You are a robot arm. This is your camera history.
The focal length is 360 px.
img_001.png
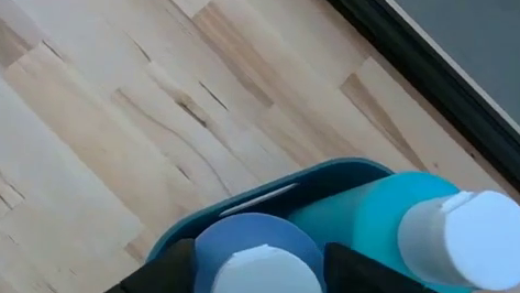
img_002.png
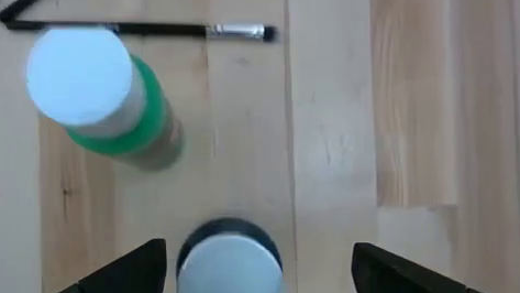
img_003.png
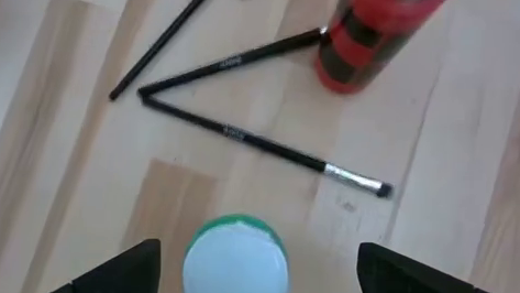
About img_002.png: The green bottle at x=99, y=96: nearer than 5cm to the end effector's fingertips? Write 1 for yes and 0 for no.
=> 0
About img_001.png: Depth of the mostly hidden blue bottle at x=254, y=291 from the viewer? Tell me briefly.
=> Depth: 9.0cm.
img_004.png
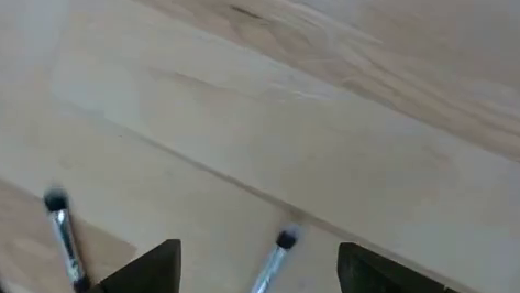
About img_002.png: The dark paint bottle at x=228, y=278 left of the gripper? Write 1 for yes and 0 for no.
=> 1
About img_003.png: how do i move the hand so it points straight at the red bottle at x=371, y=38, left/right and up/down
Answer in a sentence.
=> Move 4.6cm right and 6.4cm up to align with the red bottle at x=371, y=38.
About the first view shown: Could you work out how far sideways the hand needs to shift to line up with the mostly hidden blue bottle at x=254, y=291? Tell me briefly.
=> Around 0.4cm left.
